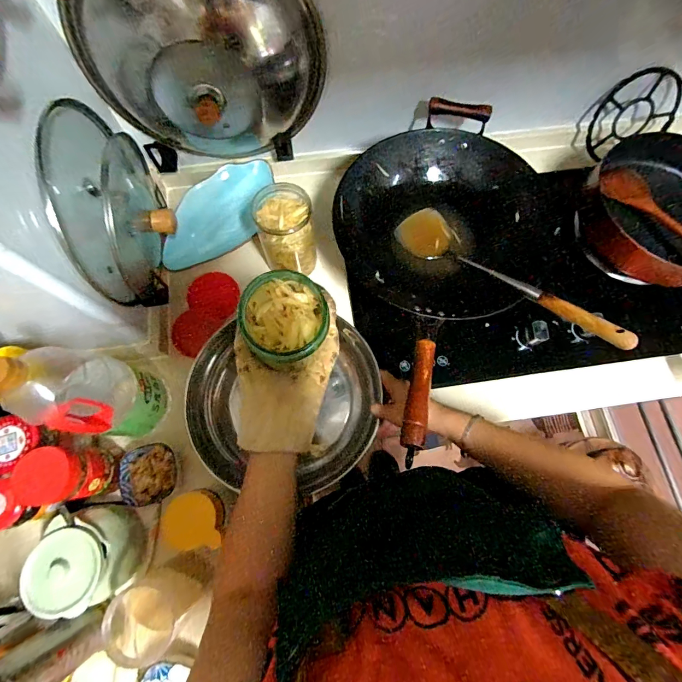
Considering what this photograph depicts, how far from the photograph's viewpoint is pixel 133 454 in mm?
575

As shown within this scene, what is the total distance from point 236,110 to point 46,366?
51.8cm

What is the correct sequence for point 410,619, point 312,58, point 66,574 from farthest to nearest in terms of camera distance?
point 312,58 > point 66,574 > point 410,619

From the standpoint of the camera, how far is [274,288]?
15.17 inches

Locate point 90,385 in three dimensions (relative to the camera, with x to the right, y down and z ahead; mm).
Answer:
(-326, 58, 470)

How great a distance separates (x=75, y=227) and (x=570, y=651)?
24.89 inches

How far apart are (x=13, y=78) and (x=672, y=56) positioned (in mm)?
1206

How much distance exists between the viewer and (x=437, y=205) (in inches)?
26.80

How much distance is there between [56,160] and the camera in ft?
1.471

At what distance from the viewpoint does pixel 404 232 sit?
2.150 feet

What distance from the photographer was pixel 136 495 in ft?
1.833

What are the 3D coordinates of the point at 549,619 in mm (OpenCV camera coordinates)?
(128, 171, 222)

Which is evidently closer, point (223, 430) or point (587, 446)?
point (223, 430)

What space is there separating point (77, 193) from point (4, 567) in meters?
0.603

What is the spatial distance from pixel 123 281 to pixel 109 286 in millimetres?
22

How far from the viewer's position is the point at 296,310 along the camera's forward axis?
1.254 feet

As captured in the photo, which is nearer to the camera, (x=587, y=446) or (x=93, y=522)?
(x=93, y=522)

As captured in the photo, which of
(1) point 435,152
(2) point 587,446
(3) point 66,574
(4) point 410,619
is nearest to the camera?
(4) point 410,619

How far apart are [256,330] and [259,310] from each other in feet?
0.079

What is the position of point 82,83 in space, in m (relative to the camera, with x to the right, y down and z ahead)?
(-0.389, -0.388, 0.542)

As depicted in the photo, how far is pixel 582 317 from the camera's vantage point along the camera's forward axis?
461 mm

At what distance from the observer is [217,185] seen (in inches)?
27.46

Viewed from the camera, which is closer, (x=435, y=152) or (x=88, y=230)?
(x=88, y=230)
